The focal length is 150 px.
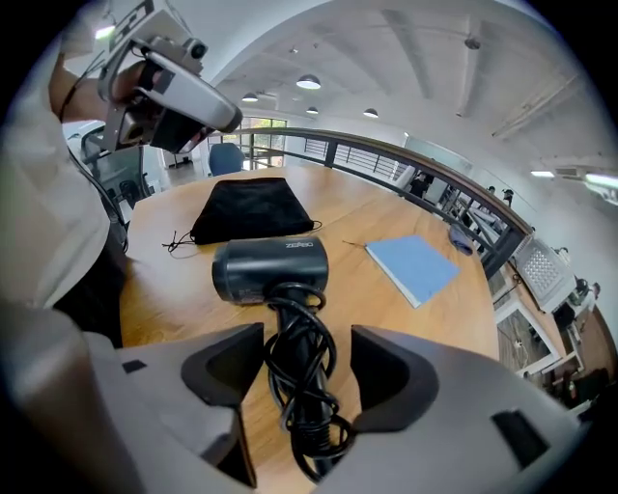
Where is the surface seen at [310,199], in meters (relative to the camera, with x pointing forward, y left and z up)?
(0.425, -0.010, 0.158)

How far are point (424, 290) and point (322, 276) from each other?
19.0 centimetres

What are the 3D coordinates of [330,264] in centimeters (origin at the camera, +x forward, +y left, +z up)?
(23.7, -3.9, -2.2)

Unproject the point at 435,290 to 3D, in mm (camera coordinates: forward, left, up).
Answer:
(201, -225, -69)

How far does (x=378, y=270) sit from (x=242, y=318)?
0.727ft

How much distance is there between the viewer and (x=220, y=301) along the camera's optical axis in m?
0.163

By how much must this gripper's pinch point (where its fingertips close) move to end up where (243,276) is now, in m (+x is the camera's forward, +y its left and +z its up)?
(0.024, 0.053, 0.029)

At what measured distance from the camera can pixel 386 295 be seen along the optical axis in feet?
0.665

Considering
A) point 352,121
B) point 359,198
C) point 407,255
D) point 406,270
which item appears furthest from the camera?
point 352,121

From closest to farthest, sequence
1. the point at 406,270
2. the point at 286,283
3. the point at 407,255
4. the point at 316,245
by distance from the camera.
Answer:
the point at 286,283, the point at 316,245, the point at 406,270, the point at 407,255

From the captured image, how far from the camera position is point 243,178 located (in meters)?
0.512

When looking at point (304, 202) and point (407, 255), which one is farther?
point (304, 202)

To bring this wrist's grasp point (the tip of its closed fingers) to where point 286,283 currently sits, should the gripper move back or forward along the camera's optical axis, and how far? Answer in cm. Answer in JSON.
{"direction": "forward", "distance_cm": 2.8}

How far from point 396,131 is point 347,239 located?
598.7cm

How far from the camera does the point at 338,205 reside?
1.391 ft

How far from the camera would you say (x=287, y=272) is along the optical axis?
0.139m

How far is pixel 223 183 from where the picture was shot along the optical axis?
404mm

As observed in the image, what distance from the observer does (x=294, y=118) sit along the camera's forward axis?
437.7 centimetres

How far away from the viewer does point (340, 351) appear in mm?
140

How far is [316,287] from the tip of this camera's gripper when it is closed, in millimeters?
49

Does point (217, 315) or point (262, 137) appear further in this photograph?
point (262, 137)

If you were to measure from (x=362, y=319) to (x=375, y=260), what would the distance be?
12.4 centimetres

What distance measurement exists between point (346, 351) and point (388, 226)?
1.145 feet

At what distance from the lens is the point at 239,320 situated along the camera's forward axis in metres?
0.150

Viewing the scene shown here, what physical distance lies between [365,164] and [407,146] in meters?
1.711

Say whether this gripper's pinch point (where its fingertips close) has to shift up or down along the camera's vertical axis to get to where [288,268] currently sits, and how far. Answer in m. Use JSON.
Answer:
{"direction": "up", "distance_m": 0.036}

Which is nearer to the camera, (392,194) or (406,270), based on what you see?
(406,270)
